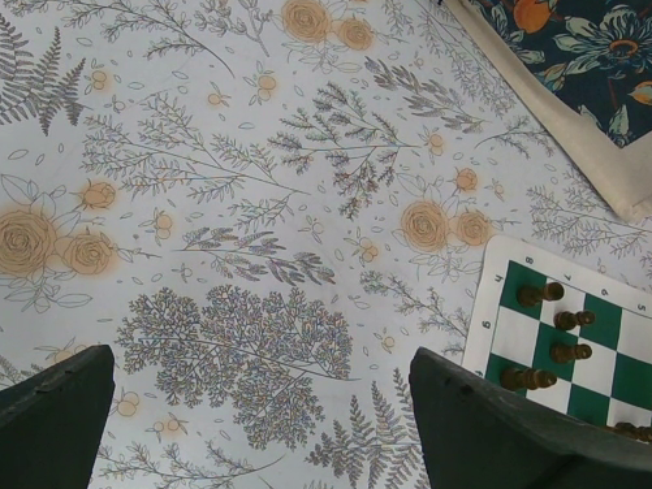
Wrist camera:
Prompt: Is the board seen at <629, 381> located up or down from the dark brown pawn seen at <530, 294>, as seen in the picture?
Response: down

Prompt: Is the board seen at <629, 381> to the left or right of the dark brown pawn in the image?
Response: right

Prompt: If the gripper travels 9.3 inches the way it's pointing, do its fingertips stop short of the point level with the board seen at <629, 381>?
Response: no

